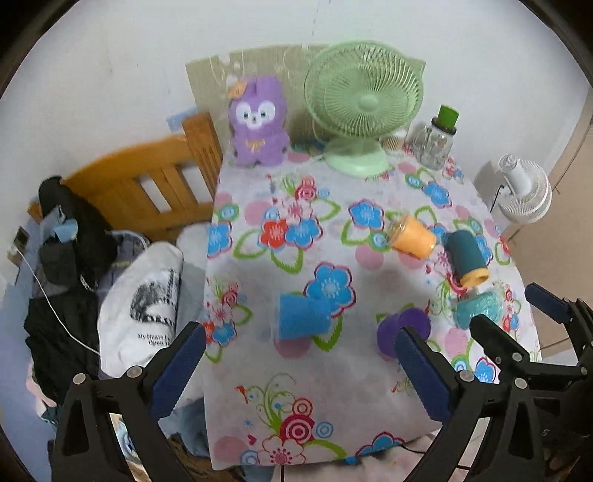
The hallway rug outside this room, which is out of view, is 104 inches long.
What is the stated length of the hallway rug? The hallway rug is stated to be 104 inches long.
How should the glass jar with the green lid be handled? Gently, gripping its glass body securely.
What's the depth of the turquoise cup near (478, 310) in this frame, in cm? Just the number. 28.5
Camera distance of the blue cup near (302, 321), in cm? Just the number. 29.4
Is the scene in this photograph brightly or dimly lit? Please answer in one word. Brightly
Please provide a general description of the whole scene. A table covered with a floral cloth holds several colourful cups, a green fan, a purple animal-shaped figure and a glass jar with a green lid. To the left, clothes and bags are piled beside a wooden backrest, and a small white fan is visible on the right. Dark mechanical gripper parts extend into the lower portion of the view.
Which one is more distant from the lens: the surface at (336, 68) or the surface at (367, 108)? surface at (367, 108)
